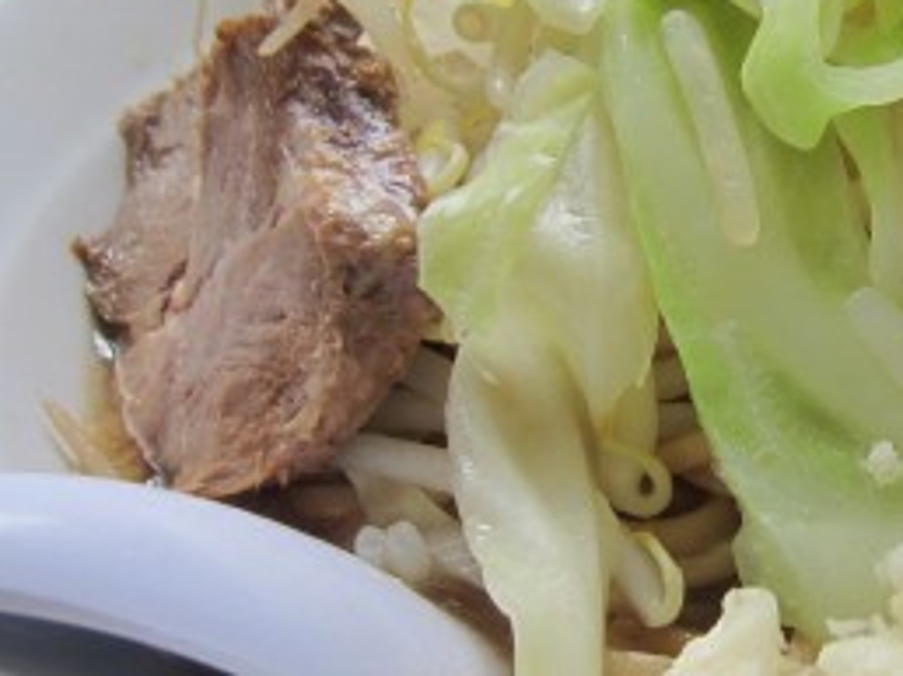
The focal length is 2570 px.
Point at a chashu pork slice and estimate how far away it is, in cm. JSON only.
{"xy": [260, 257], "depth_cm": 33.5}
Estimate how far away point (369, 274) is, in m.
0.321
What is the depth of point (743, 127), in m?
0.315
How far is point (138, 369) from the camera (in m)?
0.350
